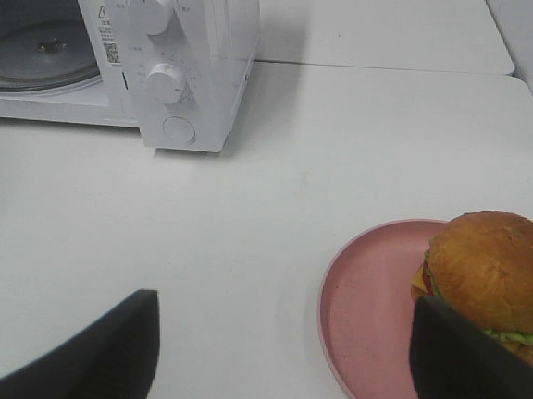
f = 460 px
**Question:** tool tip to the round pink plate @ (365, 306), distance please
Reply in plain English.
**Answer:** Straight-line range from the fingertips to the round pink plate @ (365, 306): 10.8 inches.

**Question:** left/right distance from the fingertips to the burger @ (501, 273)
Answer in a sentence.
**Answer:** To line the gripper up with the burger @ (501, 273), it needs to move 5.3 inches right.

**Question:** Forward gap along the gripper's pointing direction between gripper tips and the burger @ (501, 273)? Answer in a sentence.
**Answer:** In the gripper's forward direction, the gap from the tips to the burger @ (501, 273) measures 6.1 inches.

